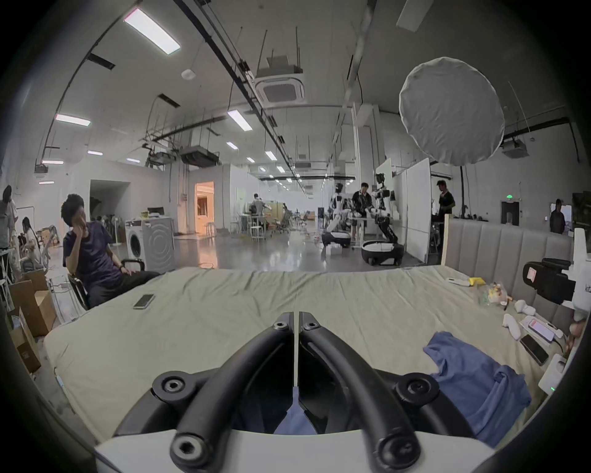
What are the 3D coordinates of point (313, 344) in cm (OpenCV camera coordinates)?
(0.9, 5.2, 7.5)

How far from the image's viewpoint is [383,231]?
2.738 metres

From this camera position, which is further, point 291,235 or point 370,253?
point 291,235

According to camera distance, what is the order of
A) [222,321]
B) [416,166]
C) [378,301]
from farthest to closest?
[416,166], [378,301], [222,321]

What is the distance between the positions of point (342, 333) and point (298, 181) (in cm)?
727.3

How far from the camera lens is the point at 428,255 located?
91.72 inches

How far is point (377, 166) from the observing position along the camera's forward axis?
5.511 metres

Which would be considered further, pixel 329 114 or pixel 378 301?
pixel 329 114

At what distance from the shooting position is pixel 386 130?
5.629 m

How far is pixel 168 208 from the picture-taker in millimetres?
6201

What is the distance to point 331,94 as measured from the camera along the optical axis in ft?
14.904

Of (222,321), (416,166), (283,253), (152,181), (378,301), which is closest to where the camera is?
(222,321)

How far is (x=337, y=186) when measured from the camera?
13.406ft

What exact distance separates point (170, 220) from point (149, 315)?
228.2cm

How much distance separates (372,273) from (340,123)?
6.811m

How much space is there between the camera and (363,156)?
5.542 metres

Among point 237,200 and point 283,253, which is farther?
point 237,200

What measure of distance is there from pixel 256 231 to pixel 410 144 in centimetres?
717.8

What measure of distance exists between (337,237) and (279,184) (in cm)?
444.6

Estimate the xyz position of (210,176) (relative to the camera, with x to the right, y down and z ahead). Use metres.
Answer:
(-3.716, -2.634, 6.790)

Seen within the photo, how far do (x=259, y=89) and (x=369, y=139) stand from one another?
4522mm

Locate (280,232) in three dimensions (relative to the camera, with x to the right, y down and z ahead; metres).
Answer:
(-0.603, -0.206, 6.853)

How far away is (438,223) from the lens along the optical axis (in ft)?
9.856
